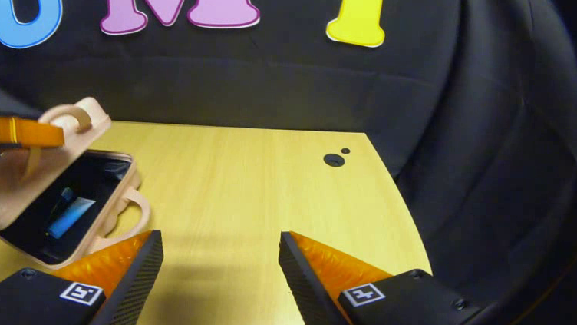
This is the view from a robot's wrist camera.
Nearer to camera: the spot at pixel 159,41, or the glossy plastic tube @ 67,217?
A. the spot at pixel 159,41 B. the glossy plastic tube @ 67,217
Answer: B
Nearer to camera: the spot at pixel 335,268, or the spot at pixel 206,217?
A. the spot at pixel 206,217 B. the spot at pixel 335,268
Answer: B
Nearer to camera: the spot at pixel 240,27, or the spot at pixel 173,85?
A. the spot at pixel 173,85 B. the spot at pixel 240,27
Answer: B
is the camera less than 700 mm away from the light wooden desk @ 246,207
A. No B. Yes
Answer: B
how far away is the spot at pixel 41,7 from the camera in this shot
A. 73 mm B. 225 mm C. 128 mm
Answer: B
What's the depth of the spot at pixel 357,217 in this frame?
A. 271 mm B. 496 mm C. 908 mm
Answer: B
